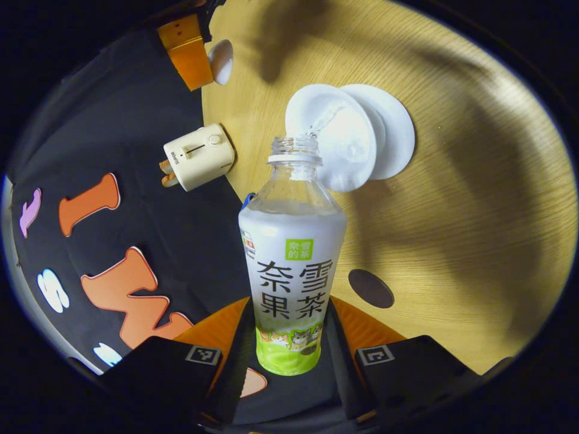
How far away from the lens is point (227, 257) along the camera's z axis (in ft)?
1.37

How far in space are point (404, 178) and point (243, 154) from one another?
28.2 centimetres

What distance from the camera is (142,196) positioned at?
1.272ft

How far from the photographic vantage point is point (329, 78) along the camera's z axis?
110 millimetres

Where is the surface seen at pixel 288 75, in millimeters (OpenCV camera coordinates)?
(-1, -153, 136)

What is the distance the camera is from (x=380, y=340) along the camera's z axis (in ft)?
0.23

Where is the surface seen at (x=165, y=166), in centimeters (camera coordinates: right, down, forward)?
(-24.4, -11.4, 31.2)

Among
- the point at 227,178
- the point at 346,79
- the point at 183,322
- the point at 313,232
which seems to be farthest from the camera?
the point at 227,178

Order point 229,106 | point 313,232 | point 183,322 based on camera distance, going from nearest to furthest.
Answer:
point 313,232, point 229,106, point 183,322

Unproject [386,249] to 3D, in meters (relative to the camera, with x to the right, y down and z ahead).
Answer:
(0.099, 0.037, 0.177)

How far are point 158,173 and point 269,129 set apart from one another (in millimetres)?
383

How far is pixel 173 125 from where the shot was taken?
1.509 feet

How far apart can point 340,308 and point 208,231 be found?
38.5 cm

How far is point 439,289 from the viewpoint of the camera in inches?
5.32

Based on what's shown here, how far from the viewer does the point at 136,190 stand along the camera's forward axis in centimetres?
38.7

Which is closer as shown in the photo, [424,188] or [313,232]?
[313,232]

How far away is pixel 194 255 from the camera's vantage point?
390 millimetres

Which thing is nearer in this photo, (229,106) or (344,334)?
(344,334)

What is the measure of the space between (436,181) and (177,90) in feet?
2.34

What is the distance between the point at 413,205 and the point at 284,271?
0.11 metres

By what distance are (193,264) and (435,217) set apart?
17.23 inches

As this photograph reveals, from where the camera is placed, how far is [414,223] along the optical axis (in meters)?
0.13

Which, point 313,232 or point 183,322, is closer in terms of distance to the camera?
point 313,232
